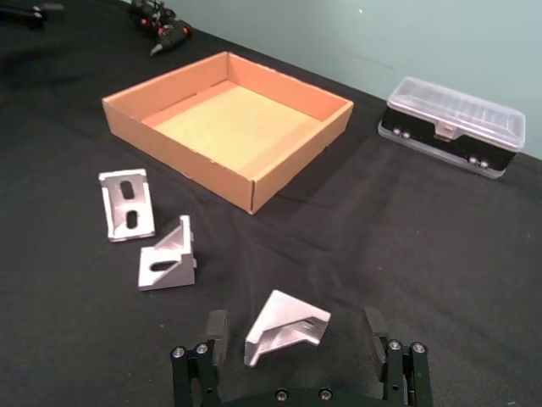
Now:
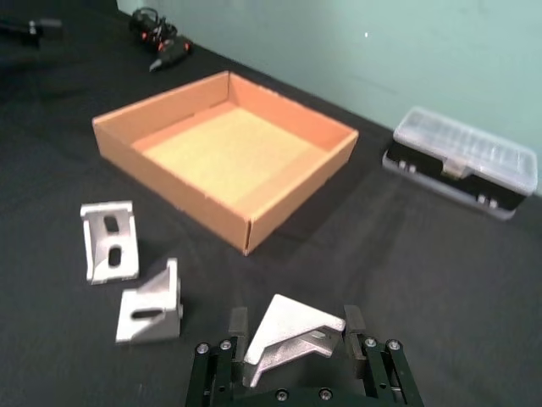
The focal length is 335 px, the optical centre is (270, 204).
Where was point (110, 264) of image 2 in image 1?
[128, 226]
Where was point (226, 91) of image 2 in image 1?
[226, 70]
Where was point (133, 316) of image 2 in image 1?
[152, 267]
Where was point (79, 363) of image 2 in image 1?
[107, 307]
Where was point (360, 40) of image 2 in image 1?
[354, 17]
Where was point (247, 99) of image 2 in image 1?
[246, 77]
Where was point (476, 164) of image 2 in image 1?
[467, 126]
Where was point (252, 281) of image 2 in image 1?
[258, 237]
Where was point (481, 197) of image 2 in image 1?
[472, 158]
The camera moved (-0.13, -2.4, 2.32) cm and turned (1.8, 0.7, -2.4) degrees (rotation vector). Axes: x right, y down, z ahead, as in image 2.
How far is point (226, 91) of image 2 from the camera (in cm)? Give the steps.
In image 1: (226, 70)
Lens distortion: small
Without the rotation = (226, 70) rotated by (-1.8, -0.7, 2.4) degrees = (228, 80)
Disparity in y = 80 - 91 = -11 px
Pixels from centre = 80 - 204 = -124 px
Depth = (focal length * move down - pixels from centre * move ahead) / disparity = (335 * (-2.4) - (-124) * 2.32) / (-11) = (-804 - (-287.68)) / (-11) = -516.32 / (-11) = 46.9 cm
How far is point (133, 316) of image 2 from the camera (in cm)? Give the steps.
In image 1: (152, 267)
Lens distortion: small
Without the rotation = (152, 267) rotated by (-1.8, -0.7, 2.4) degrees = (144, 273)
Disparity in y = 273 - 316 = -43 px
Pixels from centre = 273 - 204 = 69 px
Depth = (focal length * move down - pixels from centre * move ahead) / disparity = (335 * (-2.4) - 69 * 2.32) / (-43) = (-804 - 160.08) / (-43) = -964.08 / (-43) = 22.4 cm
